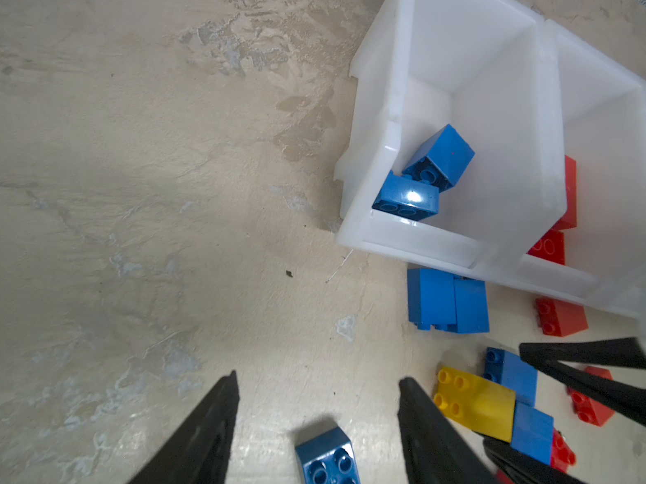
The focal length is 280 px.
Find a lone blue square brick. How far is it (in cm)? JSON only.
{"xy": [329, 464], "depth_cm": 16.0}
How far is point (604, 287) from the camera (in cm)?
22.5
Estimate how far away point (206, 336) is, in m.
0.169
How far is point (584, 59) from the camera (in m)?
0.219
